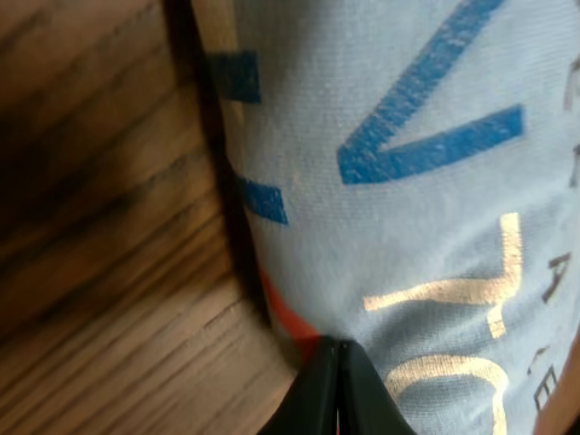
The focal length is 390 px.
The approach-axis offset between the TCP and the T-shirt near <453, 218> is 1.4 centimetres.
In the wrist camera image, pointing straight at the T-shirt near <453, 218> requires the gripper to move up.
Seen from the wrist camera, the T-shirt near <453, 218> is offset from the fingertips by 2.8 centimetres right.
